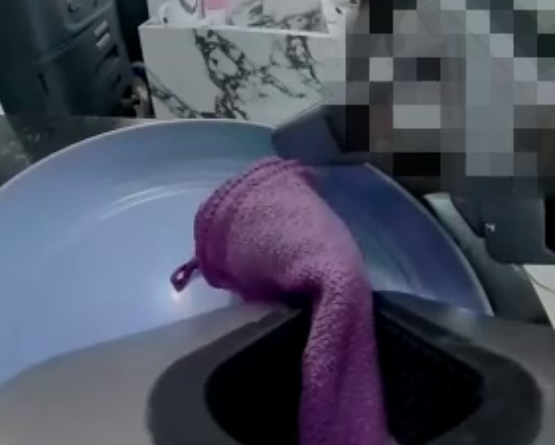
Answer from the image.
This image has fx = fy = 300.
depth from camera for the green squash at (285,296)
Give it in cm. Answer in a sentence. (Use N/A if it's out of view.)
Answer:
N/A
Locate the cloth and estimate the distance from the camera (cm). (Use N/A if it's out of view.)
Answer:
(295,236), 10.7 cm
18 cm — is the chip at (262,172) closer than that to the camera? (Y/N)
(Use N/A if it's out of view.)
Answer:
N/A
